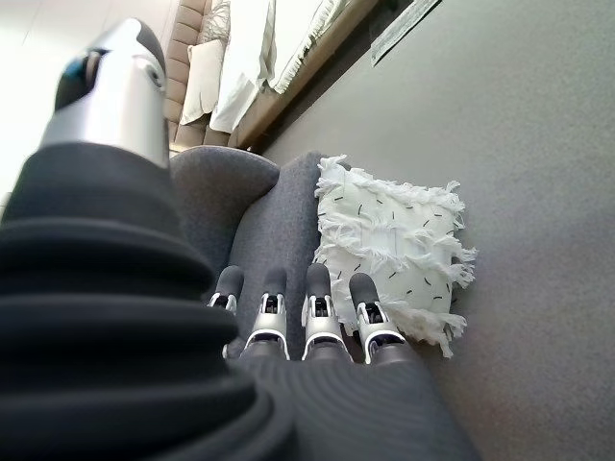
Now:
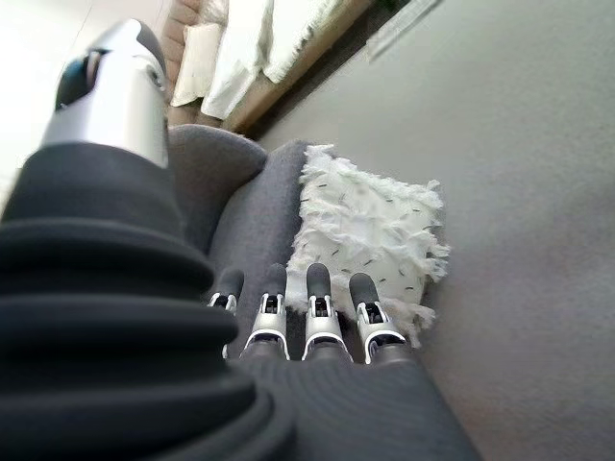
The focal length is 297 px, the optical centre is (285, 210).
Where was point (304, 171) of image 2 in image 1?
[319, 184]
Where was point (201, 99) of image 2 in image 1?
[208, 115]
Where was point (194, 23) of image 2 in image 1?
[197, 42]
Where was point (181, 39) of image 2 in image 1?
[186, 60]
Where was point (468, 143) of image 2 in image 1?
[486, 141]
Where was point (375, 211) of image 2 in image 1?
[395, 221]
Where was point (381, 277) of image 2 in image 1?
[406, 288]
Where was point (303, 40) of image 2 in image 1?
[305, 49]
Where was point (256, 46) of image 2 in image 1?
[259, 59]
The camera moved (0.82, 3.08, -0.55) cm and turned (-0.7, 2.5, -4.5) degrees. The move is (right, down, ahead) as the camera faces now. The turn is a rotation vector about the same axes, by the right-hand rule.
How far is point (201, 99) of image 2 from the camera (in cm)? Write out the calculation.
Same point in image 1: (208, 115)
Lens distortion: small
With the camera's turn undone = (208, 115) rotated by (0.7, -2.5, 4.5) degrees = (202, 103)
Shift in y = 103 - 99 = 4 px, too small to triangulate
Estimated depth: about 256.7 cm
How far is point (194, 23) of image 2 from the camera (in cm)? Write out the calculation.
Same point in image 1: (197, 42)
Lens distortion: too large to triangulate
Estimated depth: about 265.5 cm
